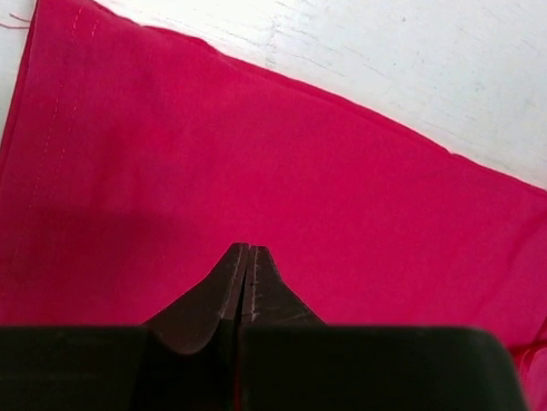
Please identify which of the surface at (387, 75) and the surface at (50, 309) is nearest the camera.
[A] the surface at (387, 75)
[B] the surface at (50, 309)
Answer:
[B]
Which lies at a shorter distance from the camera: the surface at (514, 19) or the surface at (142, 136)?
[A] the surface at (514, 19)
[B] the surface at (142, 136)
Answer:
[B]
Find the distance between the surface at (314, 301) and the camera.
[A] 2.8 cm
[B] 27.7 cm
[C] 12.8 cm
[D] 6.0 cm
Answer:
[B]
Tell which is farther away: the surface at (71, 27) or the surface at (23, 261).
[A] the surface at (71, 27)
[B] the surface at (23, 261)
Answer:
[B]
What distance separates the surface at (142, 136) from the surface at (50, 309)?
[A] 2.7 cm
[B] 9.3 cm
[C] 5.1 cm
[D] 17.3 cm
Answer:
[B]
